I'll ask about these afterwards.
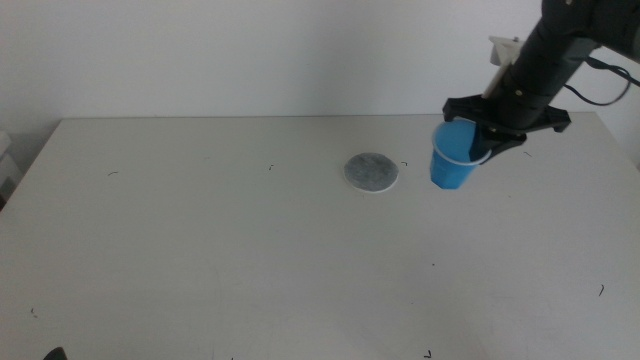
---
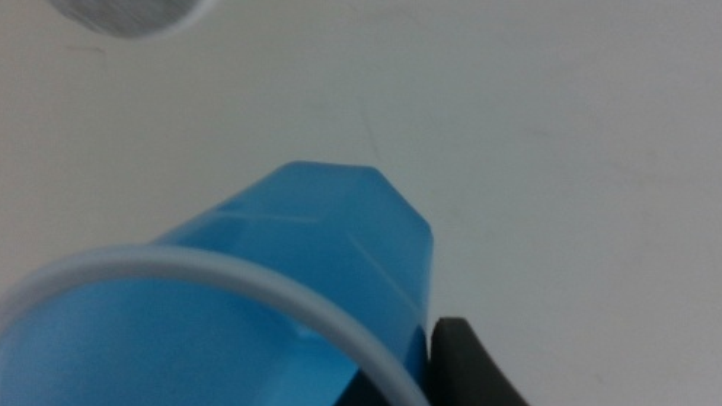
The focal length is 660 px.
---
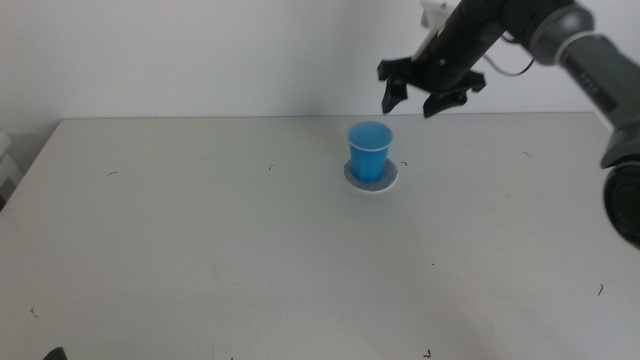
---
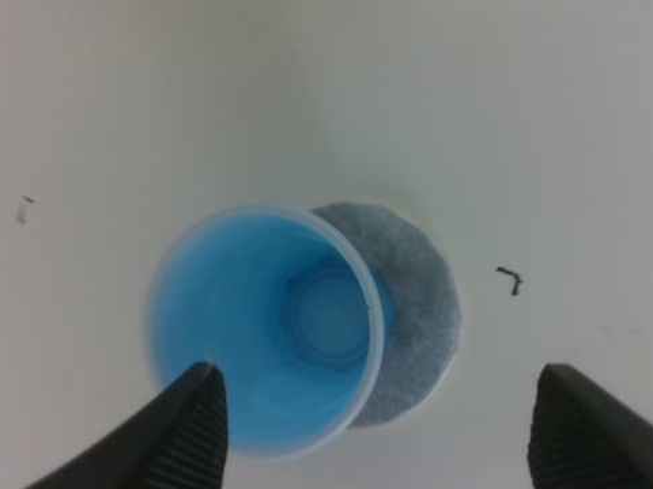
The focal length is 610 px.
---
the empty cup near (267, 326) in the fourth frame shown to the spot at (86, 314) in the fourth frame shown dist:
9.4 cm
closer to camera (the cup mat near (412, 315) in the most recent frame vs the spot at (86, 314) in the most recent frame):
The cup mat near (412, 315) in the most recent frame
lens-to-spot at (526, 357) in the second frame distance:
25.0 cm
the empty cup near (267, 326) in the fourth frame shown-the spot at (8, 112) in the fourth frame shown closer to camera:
The empty cup near (267, 326) in the fourth frame shown
